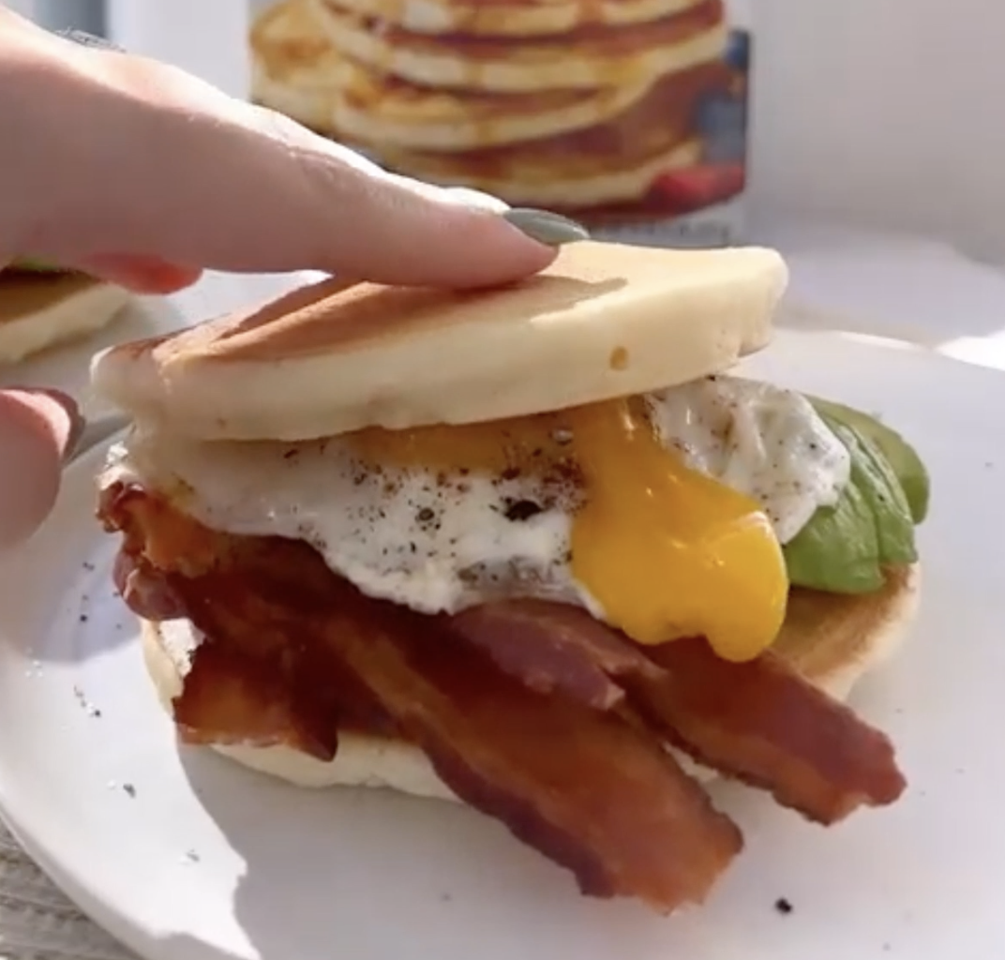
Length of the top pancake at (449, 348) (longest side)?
Roughly 9.2cm.
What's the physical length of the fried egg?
Roughly 10.0cm at its longest.
